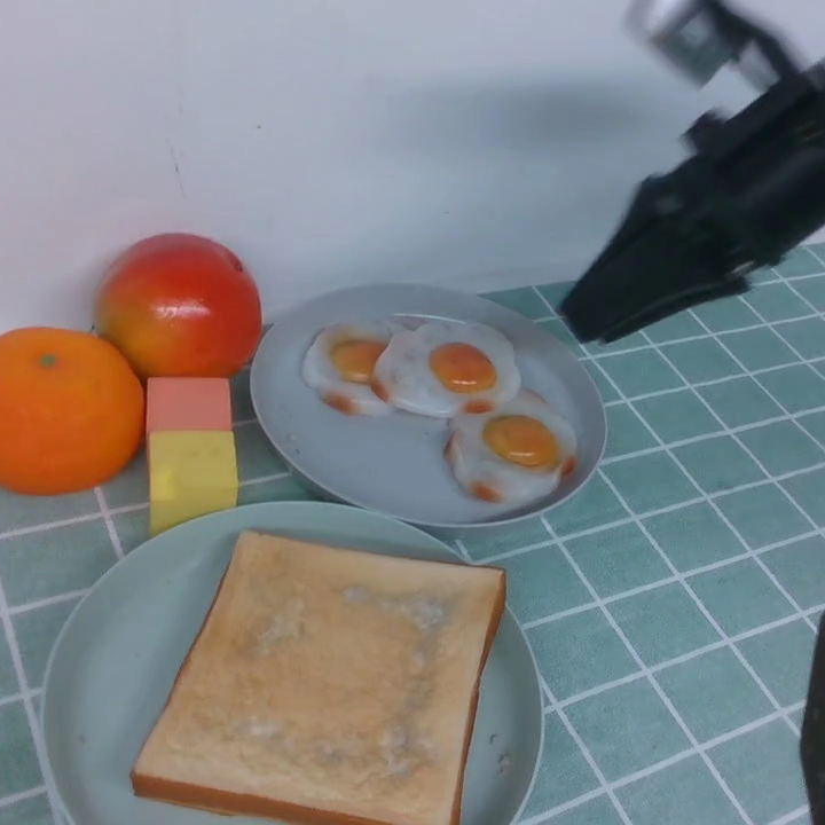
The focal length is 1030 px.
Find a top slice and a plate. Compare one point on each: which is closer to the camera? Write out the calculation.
Top slice: at (316, 720), depth ~ 36.3 cm
Plate: at (133, 626), depth ~ 41.0 cm
Comparison: 36.3 < 41.0
Closer to the camera: top slice
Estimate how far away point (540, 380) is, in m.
0.575
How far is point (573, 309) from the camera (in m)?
0.465
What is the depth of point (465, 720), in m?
0.374
